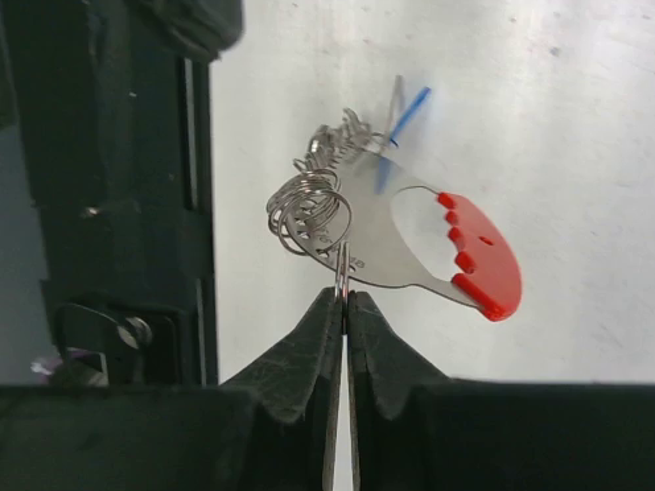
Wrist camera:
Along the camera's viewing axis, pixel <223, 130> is 372 mm out.
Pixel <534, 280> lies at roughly 356 mm from the camera.
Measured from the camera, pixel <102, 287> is 445 mm away.
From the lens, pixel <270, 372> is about 86 mm away.
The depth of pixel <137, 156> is 394 mm.
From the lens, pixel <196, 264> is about 419 mm away.
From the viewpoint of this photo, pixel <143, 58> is 366 mm away.
